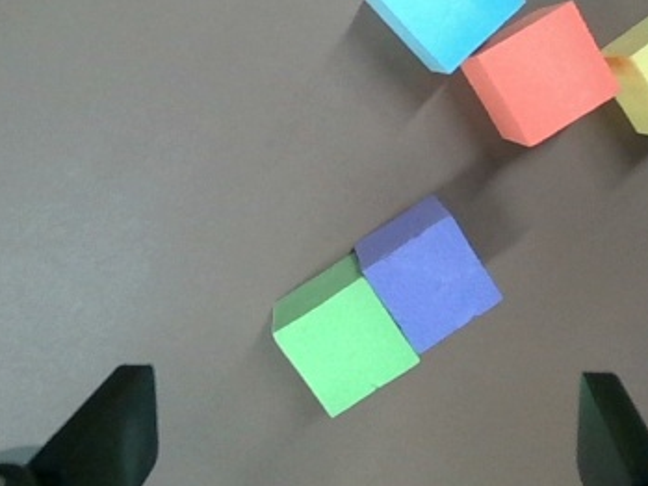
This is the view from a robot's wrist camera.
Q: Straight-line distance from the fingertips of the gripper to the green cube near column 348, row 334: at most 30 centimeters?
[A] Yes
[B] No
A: A
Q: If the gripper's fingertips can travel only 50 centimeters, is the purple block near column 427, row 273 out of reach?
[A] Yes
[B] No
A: B
